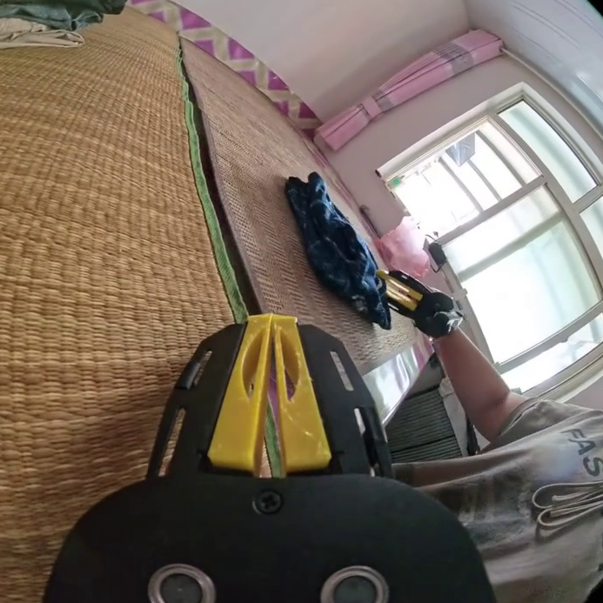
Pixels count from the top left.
**What's the front-to-back distance from the spot at (320, 280) to the spot at (231, 103), relative to the camera (millimetres)? Roughly is fine. Write numbers in words.**
two hundred thirty-four millimetres

**Which is the far one, the spot at (103, 411) or the spot at (453, 433)?**
the spot at (453, 433)

**How far away does the spot at (323, 229) sit from the point where this was shot (millimetres)? Roughly is fine. Write numbers in words.**
four hundred twenty-four millimetres

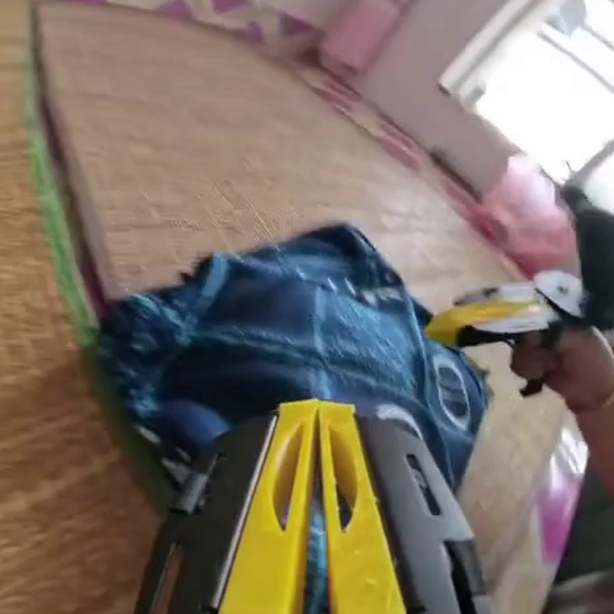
**What's the front-to-back distance from the spot at (124, 244) to the spot at (345, 212), relative to the camera (millimetres)? Roughly is fine. Write numbers in words.**
three hundred millimetres

**Which is the far one, the spot at (132, 551) or the spot at (490, 229)?**
the spot at (490, 229)

**How far away does the spot at (265, 133) sit from the point where this was shot (millimetres)? Roughly is fine. Write numbers in words.**
seven hundred twelve millimetres

